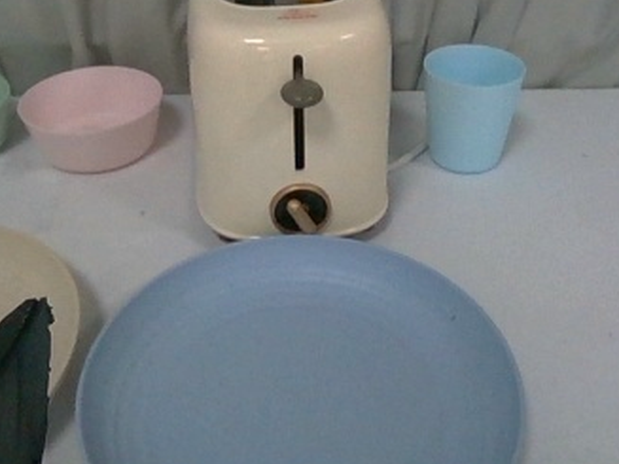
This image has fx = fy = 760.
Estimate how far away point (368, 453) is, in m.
0.37
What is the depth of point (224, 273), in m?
0.47
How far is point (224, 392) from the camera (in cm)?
40.3
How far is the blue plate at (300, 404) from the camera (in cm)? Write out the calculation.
Real size: about 21.9 cm
Edge pixels: (78, 408), (521, 408)
Size in pixels = 521 - 78 = 443 px
Distance = focal length * real size / size in pixels = 760 * 21.9 / 443 = 37.6 cm
